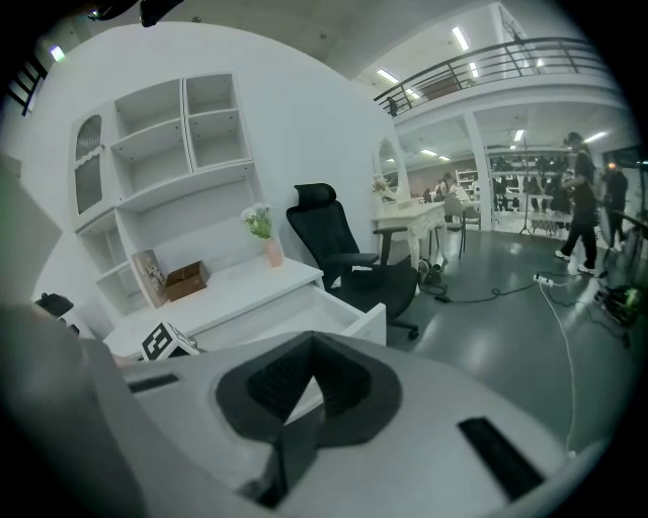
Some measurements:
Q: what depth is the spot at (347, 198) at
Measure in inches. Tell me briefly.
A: Looking through the camera, the spot at (347, 198) is about 46.5 in away.
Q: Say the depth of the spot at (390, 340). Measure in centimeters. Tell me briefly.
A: The spot at (390, 340) sits 90.7 cm from the camera.
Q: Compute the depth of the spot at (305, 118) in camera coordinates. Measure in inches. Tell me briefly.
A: From the lens, the spot at (305, 118) is about 34.7 in away.
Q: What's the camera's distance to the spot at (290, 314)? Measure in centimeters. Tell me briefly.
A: The estimated depth of the spot at (290, 314) from the camera is 50.1 cm.
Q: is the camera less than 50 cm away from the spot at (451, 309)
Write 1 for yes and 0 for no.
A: 0
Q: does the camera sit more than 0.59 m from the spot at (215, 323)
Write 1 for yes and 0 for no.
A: 0
